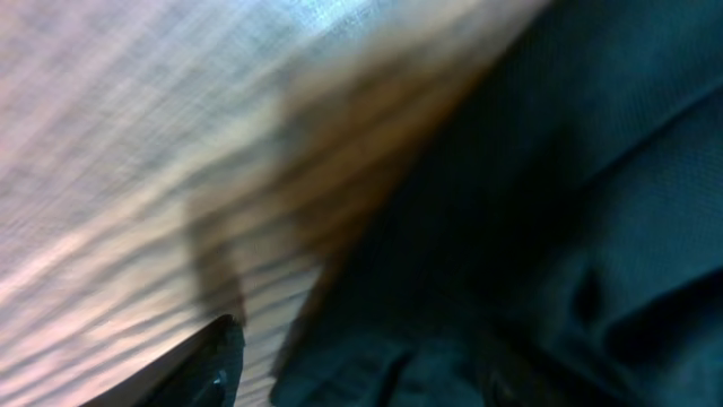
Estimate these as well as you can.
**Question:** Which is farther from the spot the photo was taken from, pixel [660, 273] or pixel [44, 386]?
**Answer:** Pixel [44, 386].

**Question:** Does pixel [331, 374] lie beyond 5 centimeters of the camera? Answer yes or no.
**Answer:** Yes.

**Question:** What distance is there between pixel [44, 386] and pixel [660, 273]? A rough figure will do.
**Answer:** About 17 centimeters.

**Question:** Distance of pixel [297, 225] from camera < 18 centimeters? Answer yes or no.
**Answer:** Yes.

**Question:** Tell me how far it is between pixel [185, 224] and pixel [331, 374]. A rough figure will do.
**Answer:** About 6 centimeters.

